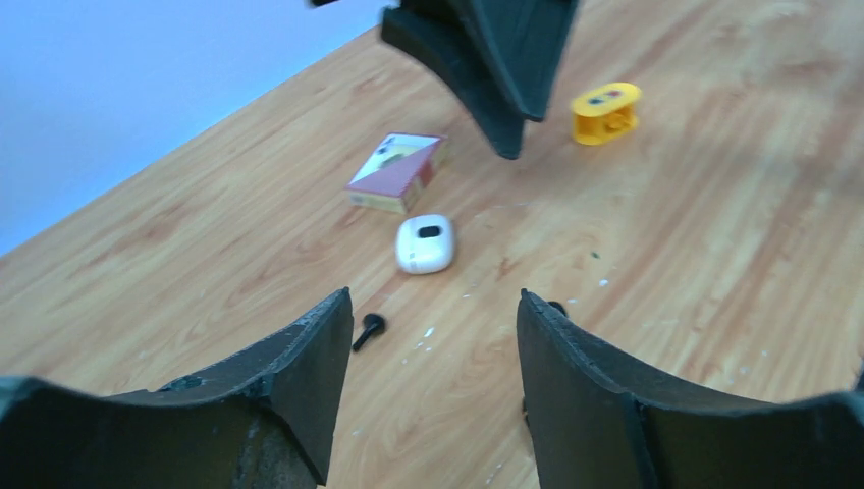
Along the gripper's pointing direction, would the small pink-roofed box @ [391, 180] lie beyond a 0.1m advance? yes
